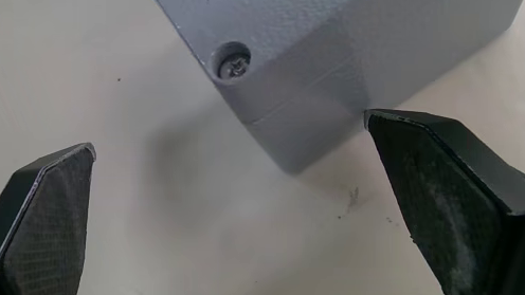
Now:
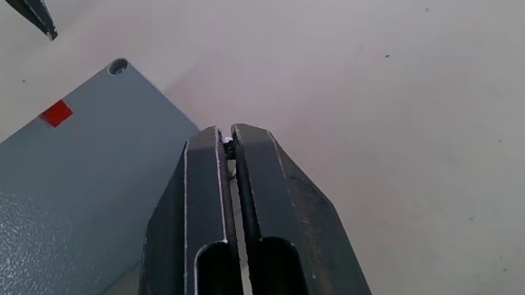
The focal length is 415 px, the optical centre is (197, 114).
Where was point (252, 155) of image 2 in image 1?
on the gripper
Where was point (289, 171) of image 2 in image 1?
on the gripper
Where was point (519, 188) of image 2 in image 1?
out of view
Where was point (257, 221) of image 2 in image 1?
on the gripper
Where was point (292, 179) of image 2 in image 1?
on the gripper
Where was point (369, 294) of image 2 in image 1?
on the gripper
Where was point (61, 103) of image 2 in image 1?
out of view
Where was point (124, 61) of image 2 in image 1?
out of view
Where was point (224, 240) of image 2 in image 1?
on the gripper
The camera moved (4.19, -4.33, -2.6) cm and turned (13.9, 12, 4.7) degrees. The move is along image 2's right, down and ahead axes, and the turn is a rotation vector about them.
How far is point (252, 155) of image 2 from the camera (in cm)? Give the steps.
Same point in image 1: it moves with the camera, so can't triangulate
Depth by eye ~ 8.0 cm
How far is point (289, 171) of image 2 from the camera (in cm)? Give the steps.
Same point in image 1: it moves with the camera, so can't triangulate
Depth by eye ~ 7.6 cm
